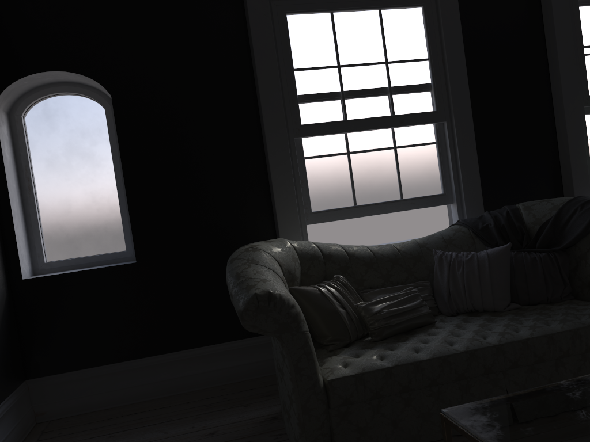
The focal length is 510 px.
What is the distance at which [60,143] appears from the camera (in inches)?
165

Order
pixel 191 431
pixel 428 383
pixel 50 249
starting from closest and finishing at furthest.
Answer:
pixel 428 383 → pixel 191 431 → pixel 50 249

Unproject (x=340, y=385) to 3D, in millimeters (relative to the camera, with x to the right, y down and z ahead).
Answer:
(235, 801, 2651)

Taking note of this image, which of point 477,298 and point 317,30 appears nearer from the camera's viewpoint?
point 477,298

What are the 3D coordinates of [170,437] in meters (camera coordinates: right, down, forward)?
(-0.79, 1.31, 3.24)

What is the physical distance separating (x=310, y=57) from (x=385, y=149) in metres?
1.00

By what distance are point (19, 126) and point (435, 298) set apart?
3492 millimetres

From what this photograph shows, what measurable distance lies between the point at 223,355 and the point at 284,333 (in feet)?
5.67

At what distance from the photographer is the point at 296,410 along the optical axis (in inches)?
103

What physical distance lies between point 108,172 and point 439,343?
2.97 metres

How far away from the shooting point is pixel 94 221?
4.26 m

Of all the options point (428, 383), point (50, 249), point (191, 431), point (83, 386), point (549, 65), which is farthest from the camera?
point (549, 65)

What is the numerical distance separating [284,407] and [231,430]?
1.68ft

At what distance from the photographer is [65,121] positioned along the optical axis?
13.8 feet

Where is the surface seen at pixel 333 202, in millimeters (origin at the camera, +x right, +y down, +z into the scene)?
(328, -239, 4313)

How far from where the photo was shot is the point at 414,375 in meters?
2.72

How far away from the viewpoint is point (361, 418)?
8.76 feet

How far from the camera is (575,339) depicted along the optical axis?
2.92m

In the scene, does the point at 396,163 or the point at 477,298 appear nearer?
the point at 477,298

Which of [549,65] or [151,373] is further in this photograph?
[549,65]

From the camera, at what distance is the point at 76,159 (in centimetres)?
422

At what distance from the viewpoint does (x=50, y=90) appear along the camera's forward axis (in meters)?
4.14

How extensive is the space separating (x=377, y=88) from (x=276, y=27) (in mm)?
973
